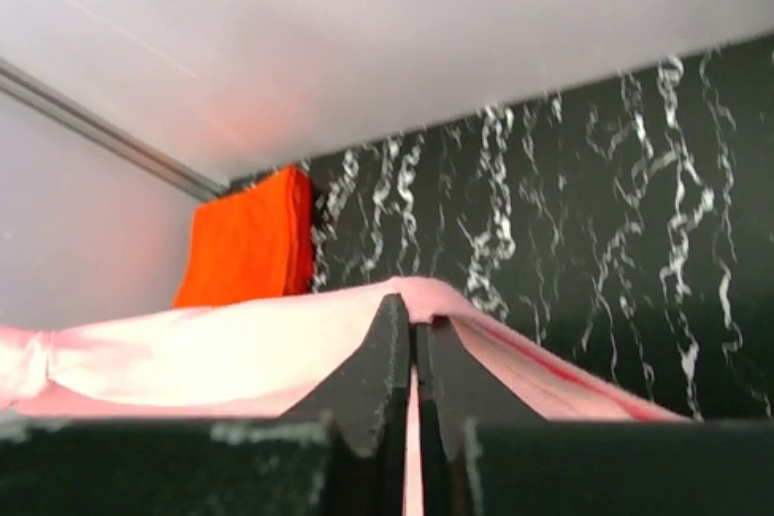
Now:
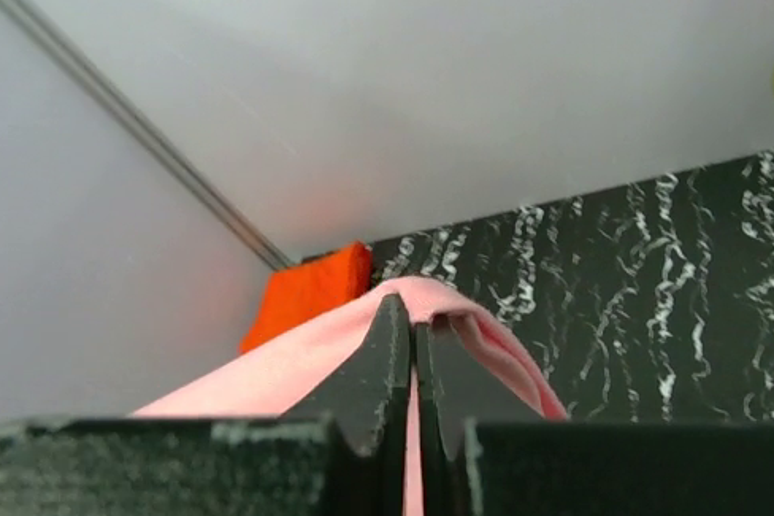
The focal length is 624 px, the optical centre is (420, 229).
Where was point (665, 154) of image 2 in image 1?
[668, 36]
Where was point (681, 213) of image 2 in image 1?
[692, 117]
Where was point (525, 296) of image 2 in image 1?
[503, 234]
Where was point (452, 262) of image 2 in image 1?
[408, 187]
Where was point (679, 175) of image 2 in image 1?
[686, 60]
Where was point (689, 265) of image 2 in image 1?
[707, 193]
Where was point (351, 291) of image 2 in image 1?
[292, 228]
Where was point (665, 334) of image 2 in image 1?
[682, 289]
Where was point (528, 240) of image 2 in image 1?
[499, 156]
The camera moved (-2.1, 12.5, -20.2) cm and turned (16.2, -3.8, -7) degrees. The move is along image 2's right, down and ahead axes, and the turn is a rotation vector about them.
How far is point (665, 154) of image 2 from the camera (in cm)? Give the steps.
Same point in image 1: (668, 36)
Lens distortion: small
With the camera's turn undone = (668, 36) rotated by (-16.2, 3.8, 7) degrees = (718, 248)
Parallax in y = 248 - 154 = 94 px
Pixels from centre = 248 - 229 = 19 px
Depth = (focal length · move down - pixels from centre · move ahead) / parallax = (624 · 12.5 - 19 · (-20.2)) / 94 = (7800 - (-383.8)) / 94 = 8183.8 / 94 = 87.1 cm
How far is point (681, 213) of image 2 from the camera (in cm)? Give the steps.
Same point in image 1: (692, 117)
Lens distortion: small
With the camera's turn undone = (692, 117) rotated by (-16.2, 3.8, 7) degrees = (743, 331)
Parallax in y = 331 - 213 = 118 px
Pixels from centre = 331 - 229 = 102 px
Depth = (focal length · move down - pixels from centre · move ahead) / parallax = (624 · 12.5 - 102 · (-20.2)) / 118 = (7800 - (-2060.4)) / 118 = 9860.4 / 118 = 83.6 cm
